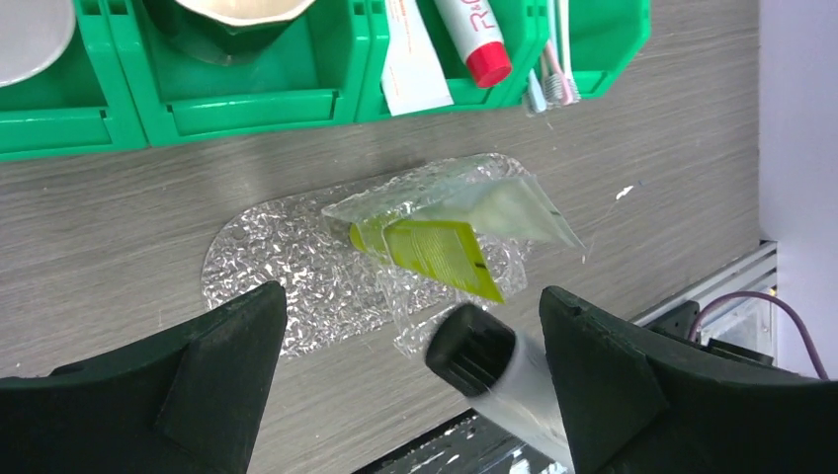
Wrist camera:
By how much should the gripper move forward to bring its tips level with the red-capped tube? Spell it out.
Twenty-one centimetres
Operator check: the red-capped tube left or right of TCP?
Right
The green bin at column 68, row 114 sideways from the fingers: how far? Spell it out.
Seventeen centimetres to the left
